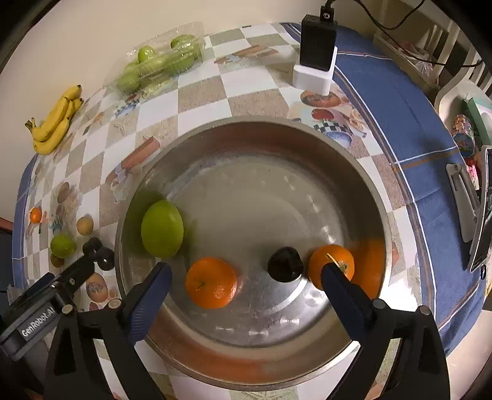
Query: If the arm must stay on the far side of the white block at x=311, y=79 from the green mango, which side of the white block at x=311, y=79 should it be on, right or left?
Result: right
Query: Switching this landscape shot to portrait by rotating it 90 degrees to the right, is the green mango below or above the dark cherry at x=284, y=268?
Result: above
Query: In a selfie-style mirrored version of this photo, is the steel bowl at x=354, y=172 on the left side?
Result: yes
Query: Turn the image a quarter turn counterclockwise. Which of the white block at x=311, y=79 or the dark cherry at x=284, y=268 would then be further right?
Result: the dark cherry
